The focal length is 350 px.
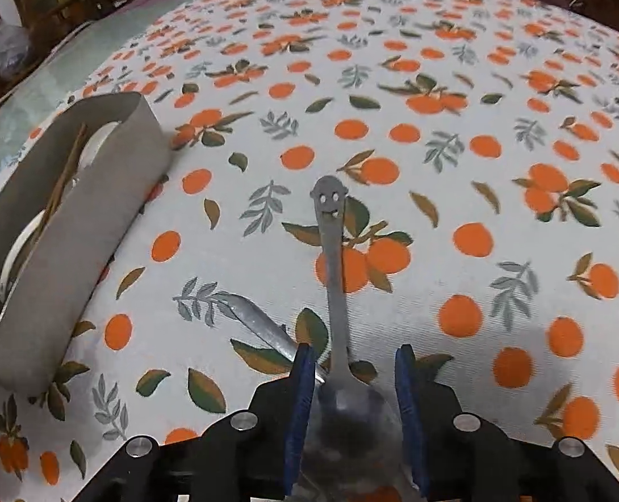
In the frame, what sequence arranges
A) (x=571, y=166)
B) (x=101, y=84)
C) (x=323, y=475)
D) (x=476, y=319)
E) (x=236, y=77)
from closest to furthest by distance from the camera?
(x=323, y=475), (x=476, y=319), (x=571, y=166), (x=236, y=77), (x=101, y=84)

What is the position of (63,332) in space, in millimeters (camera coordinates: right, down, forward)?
(-152, 45, 170)

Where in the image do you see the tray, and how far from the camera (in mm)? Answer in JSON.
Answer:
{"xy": [73, 221], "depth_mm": 167}

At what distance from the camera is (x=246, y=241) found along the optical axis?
187 millimetres

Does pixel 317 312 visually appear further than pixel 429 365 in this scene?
Yes

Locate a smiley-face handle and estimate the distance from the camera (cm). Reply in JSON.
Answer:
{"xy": [337, 283], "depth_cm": 16.3}

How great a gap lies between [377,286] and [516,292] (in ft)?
0.222

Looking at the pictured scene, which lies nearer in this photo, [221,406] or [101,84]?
[221,406]

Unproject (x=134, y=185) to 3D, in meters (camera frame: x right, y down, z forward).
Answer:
(-0.115, -0.043, 0.207)

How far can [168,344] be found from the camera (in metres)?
0.164

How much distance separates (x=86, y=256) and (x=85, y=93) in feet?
1.074

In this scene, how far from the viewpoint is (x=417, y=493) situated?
0.109m

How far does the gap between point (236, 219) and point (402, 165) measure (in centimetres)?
10.1

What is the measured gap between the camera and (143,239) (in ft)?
0.667

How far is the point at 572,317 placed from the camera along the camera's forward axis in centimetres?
13.1

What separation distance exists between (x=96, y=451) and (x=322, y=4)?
1.623ft

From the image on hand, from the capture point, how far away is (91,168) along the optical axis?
0.170 metres

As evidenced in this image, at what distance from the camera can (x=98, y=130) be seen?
0.764 feet

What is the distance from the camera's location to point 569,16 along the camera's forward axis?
319 millimetres
